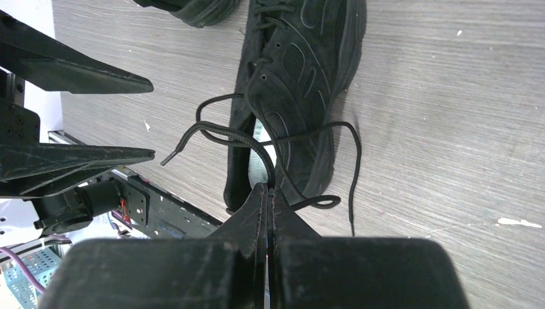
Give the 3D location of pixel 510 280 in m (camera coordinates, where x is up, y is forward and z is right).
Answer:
(-0.110, 0.241, 0.207)

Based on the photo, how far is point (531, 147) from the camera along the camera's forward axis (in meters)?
0.22

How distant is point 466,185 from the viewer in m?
0.24

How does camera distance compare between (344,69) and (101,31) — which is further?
(101,31)

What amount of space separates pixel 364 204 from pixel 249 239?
251mm

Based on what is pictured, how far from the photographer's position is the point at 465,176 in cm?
24.3

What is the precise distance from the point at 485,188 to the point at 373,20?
18.0cm

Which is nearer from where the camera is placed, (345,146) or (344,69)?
(344,69)

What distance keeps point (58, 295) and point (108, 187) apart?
1.922ft

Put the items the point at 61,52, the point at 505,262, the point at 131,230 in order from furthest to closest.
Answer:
the point at 131,230 > the point at 505,262 > the point at 61,52

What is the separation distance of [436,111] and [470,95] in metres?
0.03

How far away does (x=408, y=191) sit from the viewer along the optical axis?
272 millimetres

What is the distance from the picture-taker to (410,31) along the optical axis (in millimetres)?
243

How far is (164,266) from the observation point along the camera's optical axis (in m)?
0.03

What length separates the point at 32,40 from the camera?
0.15 meters

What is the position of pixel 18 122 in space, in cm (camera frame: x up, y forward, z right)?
(2.1, 17.7, -16.5)

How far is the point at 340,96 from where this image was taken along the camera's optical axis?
28.8 centimetres

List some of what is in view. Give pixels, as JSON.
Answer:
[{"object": "thin black lace", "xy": [219, 132]}]
